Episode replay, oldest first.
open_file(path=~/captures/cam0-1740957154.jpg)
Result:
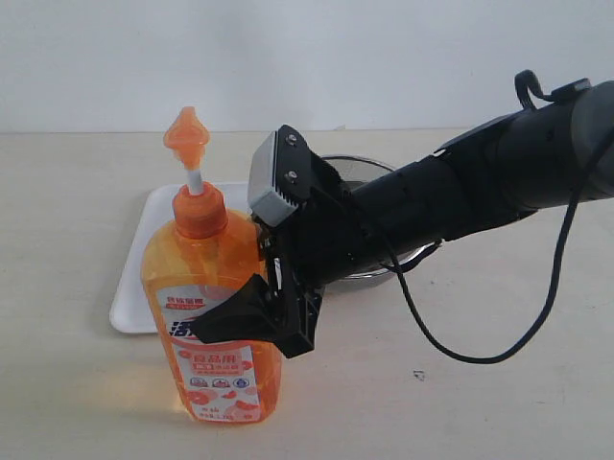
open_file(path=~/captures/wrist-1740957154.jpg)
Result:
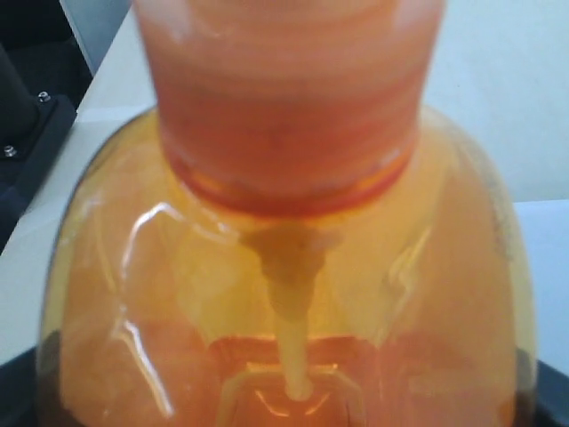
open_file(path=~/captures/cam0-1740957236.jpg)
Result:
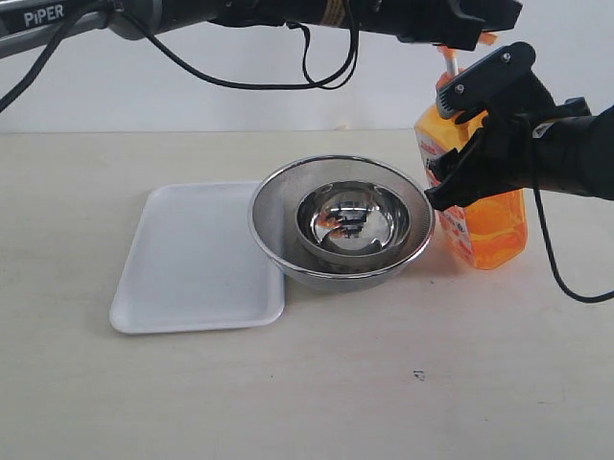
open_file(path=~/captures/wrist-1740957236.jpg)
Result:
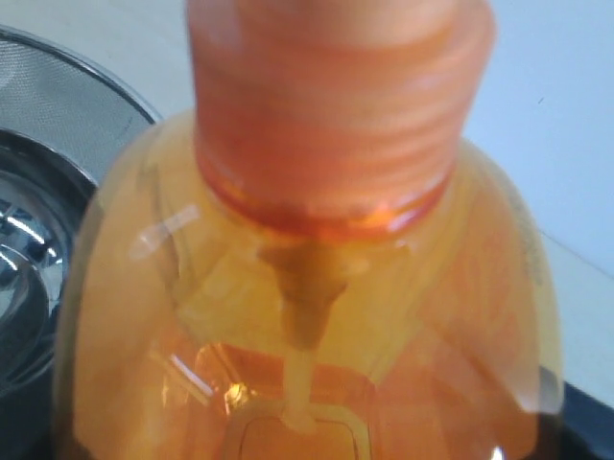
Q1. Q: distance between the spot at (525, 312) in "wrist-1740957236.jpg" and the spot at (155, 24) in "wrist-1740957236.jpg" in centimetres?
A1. 36 cm

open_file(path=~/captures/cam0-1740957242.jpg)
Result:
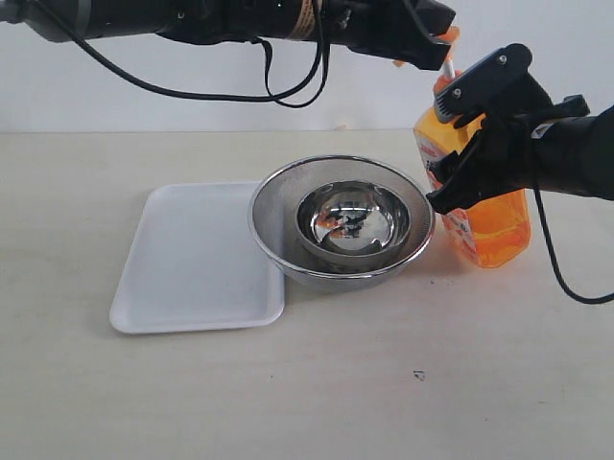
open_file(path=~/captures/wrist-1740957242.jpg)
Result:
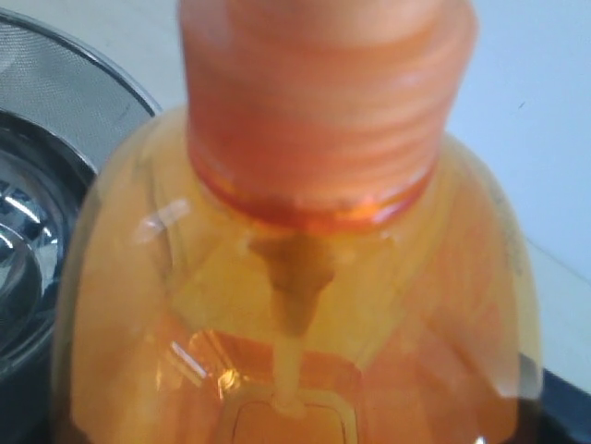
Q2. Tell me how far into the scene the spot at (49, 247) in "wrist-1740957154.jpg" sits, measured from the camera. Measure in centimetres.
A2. 31 cm

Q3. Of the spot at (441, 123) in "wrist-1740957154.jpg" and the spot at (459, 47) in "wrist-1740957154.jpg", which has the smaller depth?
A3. the spot at (441, 123) in "wrist-1740957154.jpg"

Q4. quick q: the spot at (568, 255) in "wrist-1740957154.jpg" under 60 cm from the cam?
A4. yes

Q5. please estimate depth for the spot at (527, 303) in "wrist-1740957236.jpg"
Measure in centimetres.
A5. 36 cm

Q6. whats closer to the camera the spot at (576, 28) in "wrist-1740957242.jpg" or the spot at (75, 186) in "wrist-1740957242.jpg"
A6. the spot at (75, 186) in "wrist-1740957242.jpg"

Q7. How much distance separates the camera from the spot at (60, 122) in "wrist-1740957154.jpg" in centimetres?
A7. 38 cm

